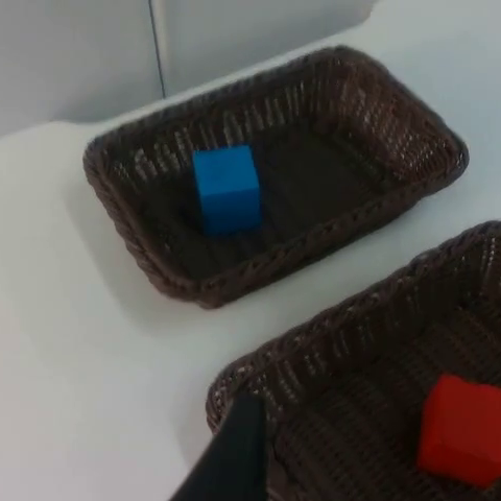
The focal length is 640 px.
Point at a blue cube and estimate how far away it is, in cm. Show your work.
Pixel: (225, 187)
Endpoints: (221, 148), (235, 232)
Size in the image = sqrt((235 - 221)^2 + (232 - 148)^2) = 85 px
Physical size ≈ 7.3 cm
Distance = focal length * physical size / size in the image = 640 * 7.3 / 85 = 55.0 cm
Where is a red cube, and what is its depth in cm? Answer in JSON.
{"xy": [464, 428], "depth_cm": 40.9}
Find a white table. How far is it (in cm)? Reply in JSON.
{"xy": [36, 344], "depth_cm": 51.2}
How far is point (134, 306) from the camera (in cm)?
53.3
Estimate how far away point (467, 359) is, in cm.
49.6
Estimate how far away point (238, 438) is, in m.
0.09
